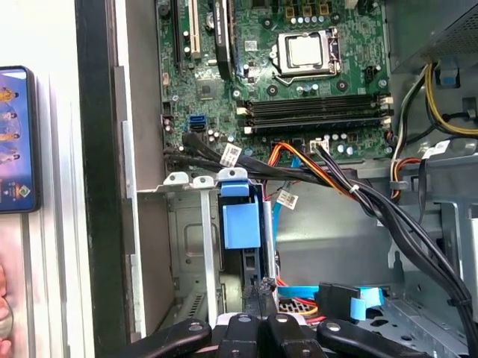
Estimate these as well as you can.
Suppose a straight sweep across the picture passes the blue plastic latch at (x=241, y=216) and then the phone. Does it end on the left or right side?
left
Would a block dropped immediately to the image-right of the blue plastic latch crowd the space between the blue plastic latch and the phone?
no
